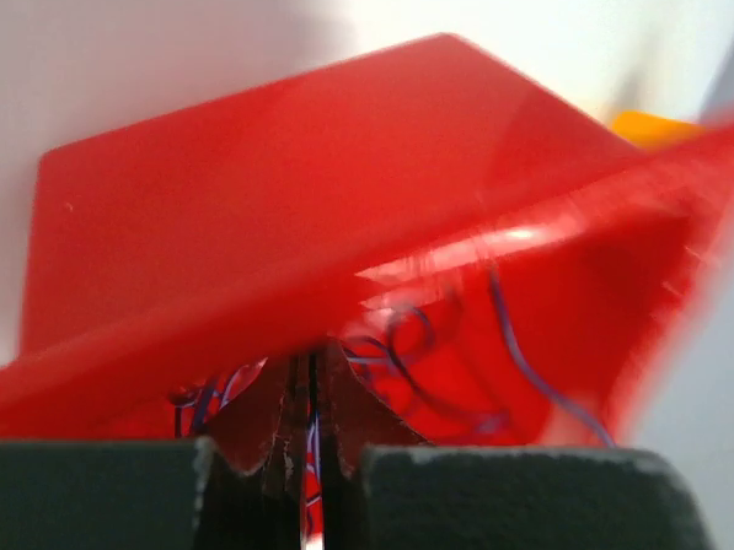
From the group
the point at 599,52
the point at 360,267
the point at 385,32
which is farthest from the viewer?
the point at 599,52

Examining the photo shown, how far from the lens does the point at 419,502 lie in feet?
0.105

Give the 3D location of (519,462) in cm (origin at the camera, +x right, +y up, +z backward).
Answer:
(0.9, -1.2, -3.4)

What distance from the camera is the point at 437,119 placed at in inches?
5.13

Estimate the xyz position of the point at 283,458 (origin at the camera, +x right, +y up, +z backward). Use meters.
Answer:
(-0.011, -0.024, -0.069)

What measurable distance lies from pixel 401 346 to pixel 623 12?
0.848 ft

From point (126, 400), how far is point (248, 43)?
102 millimetres

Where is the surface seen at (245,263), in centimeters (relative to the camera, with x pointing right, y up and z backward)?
(-2.1, 0.2, -9.2)

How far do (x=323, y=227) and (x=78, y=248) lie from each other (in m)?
0.047

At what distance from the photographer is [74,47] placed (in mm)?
107

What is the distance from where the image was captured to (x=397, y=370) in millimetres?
219

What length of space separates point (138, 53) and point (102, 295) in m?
0.063

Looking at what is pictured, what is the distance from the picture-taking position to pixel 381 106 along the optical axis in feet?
0.450

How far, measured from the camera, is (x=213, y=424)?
8.2 cm

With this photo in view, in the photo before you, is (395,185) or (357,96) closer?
(395,185)

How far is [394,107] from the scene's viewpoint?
13.6 centimetres

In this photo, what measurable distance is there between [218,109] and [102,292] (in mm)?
66

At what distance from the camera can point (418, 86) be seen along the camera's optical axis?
14.5 centimetres

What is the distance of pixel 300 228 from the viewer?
0.325 feet

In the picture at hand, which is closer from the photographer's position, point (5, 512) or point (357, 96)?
point (5, 512)

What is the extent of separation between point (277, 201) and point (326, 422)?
4.5 centimetres

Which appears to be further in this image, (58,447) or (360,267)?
(360,267)

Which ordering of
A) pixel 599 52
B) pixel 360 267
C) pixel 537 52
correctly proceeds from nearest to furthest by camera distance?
1. pixel 360 267
2. pixel 537 52
3. pixel 599 52
